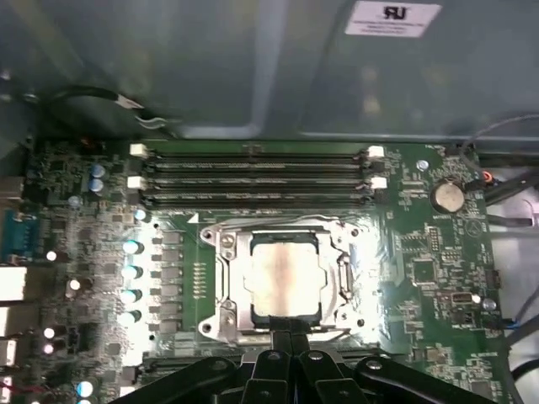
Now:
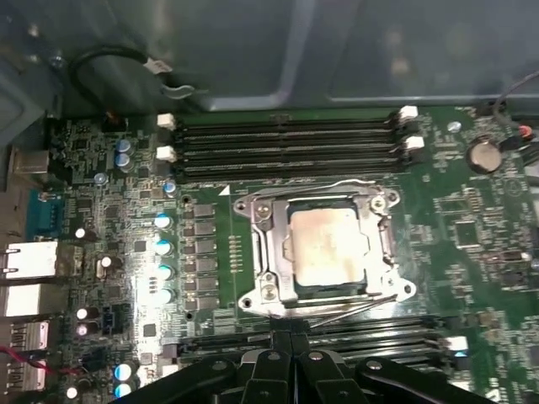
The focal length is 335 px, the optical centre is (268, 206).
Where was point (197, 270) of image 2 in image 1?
[162, 294]
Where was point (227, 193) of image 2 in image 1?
[196, 221]
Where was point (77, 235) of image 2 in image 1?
[49, 258]
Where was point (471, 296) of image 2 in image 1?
[421, 332]
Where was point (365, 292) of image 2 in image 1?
[318, 324]
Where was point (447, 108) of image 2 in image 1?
[418, 146]
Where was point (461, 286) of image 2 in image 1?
[412, 322]
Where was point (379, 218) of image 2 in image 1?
[339, 253]
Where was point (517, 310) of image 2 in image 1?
[464, 348]
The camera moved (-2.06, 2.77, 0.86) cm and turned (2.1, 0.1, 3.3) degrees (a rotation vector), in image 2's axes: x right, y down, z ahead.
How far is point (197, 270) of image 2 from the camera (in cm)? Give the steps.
In image 1: (162, 294)
Lens distortion: small
Without the rotation = (162, 294) rotated by (-2.1, -0.1, -3.3) degrees = (166, 313)
Shift in y = 313 - 270 = 43 px
Pixels from centre = 313 - 206 = 107 px
Depth = (focal length * move down - pixels from centre * move ahead) / shift = (335 * 2.77 - 107 * 0.86) / 43 = (927.95 - 92.02) / 43 = 835.93 / 43 = 19.4 cm
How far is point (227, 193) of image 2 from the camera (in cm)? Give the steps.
In image 1: (196, 221)
Lens distortion: small
Without the rotation = (196, 221) rotated by (-2.1, -0.1, -3.3) degrees = (197, 237)
Shift in y = 237 - 193 = 44 px
Pixels from centre = 237 - 206 = 31 px
Depth = (focal length * move down - pixels from centre * move ahead) / shift = (335 * 2.77 - 31 * 0.86) / 44 = (927.95 - 26.66) / 44 = 901.29 / 44 = 20.5 cm
